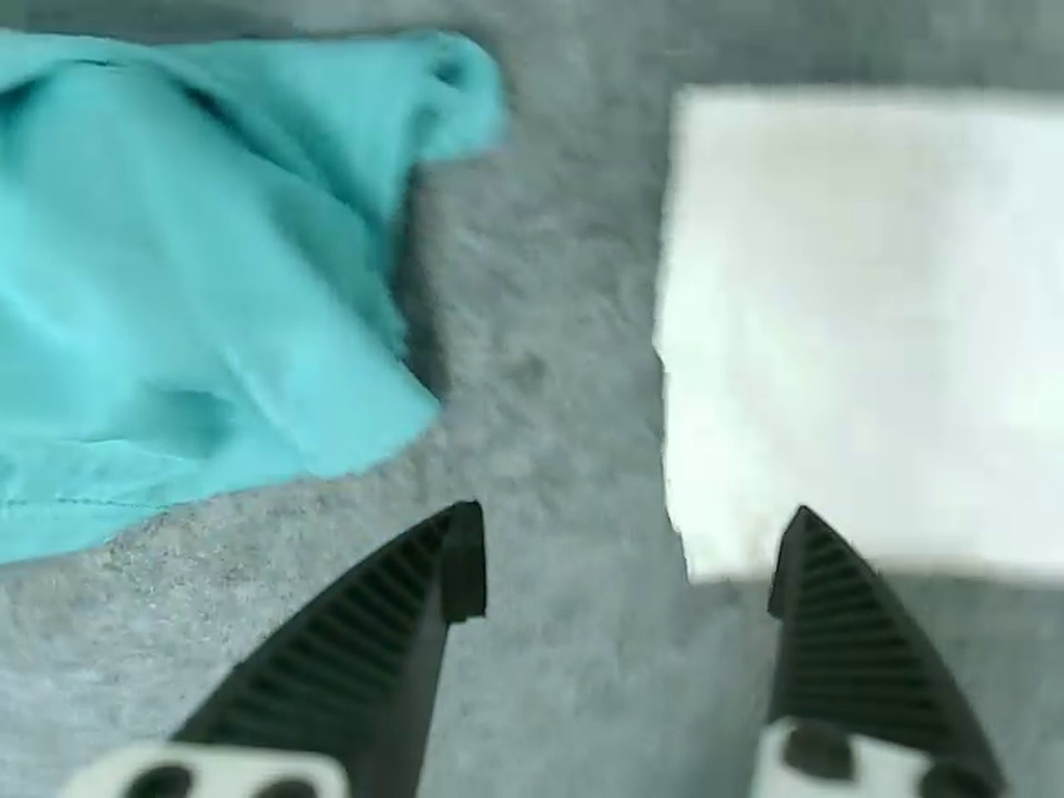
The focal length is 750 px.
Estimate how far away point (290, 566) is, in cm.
24.6
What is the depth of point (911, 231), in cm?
21.8
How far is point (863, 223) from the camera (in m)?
0.218
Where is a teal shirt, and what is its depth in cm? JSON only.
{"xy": [185, 283], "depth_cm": 18.7}
